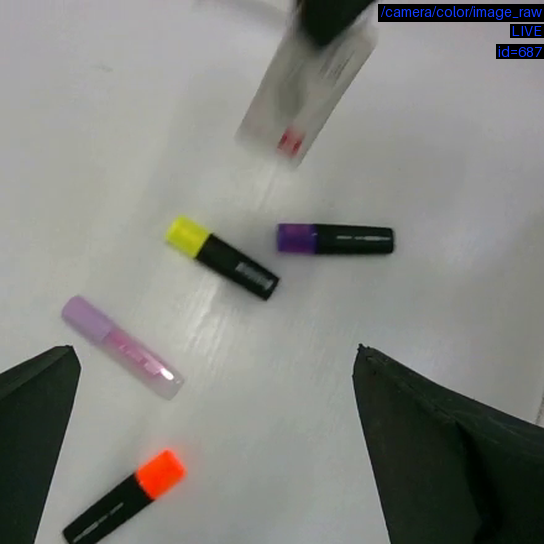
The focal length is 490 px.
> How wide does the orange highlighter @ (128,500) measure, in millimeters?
Somewhere near 27 mm.
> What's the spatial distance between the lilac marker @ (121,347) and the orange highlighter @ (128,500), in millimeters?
Estimated: 120 mm.
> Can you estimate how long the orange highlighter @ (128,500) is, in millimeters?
Looks like 107 mm.
